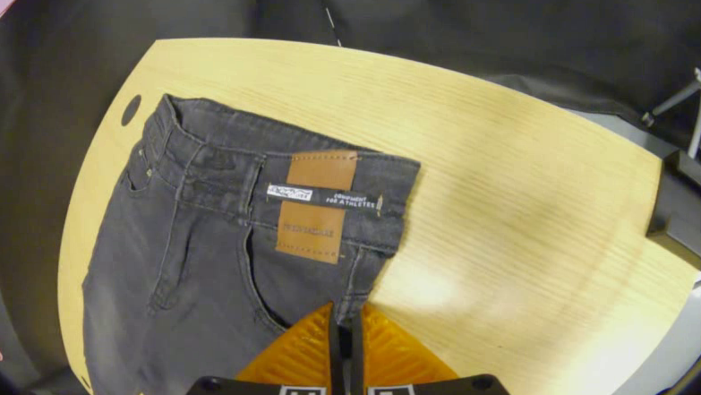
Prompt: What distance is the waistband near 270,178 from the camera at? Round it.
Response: Around 0.18 metres

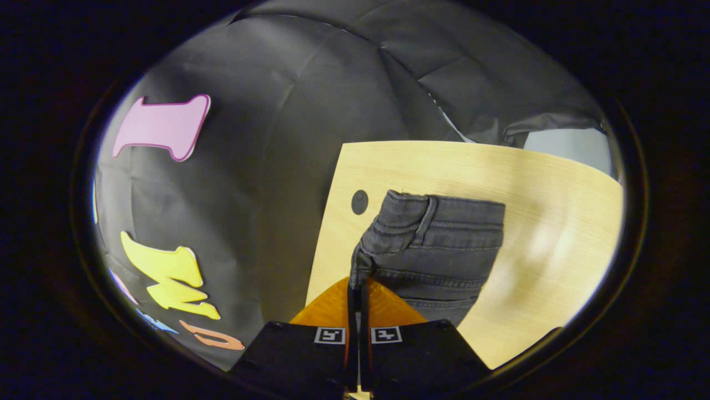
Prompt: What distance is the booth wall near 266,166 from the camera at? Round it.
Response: Around 0.38 metres

